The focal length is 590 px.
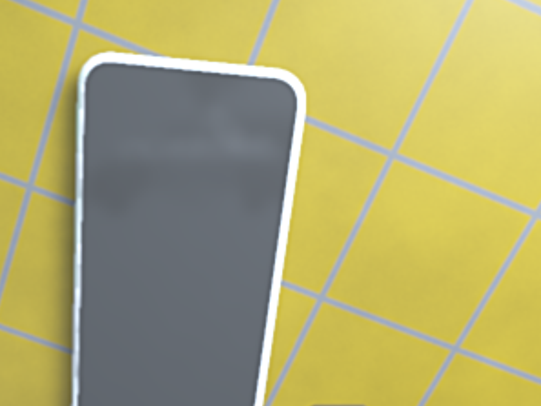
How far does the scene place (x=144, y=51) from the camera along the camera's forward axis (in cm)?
19.2

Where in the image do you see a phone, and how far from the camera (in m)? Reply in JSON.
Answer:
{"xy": [177, 253], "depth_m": 0.199}

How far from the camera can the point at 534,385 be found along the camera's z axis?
0.759 ft

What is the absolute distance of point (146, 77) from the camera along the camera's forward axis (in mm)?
186

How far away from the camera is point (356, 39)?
198 mm

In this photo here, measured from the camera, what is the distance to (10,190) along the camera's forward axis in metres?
0.197

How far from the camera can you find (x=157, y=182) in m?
0.193
